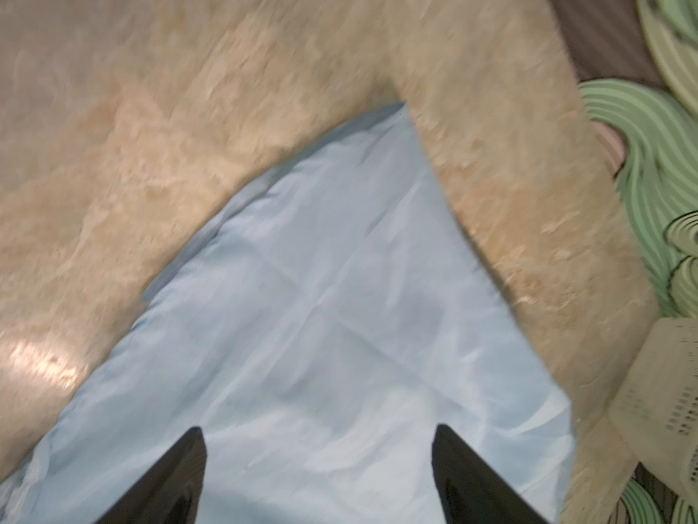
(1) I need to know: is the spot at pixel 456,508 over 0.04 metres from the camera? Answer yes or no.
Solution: yes
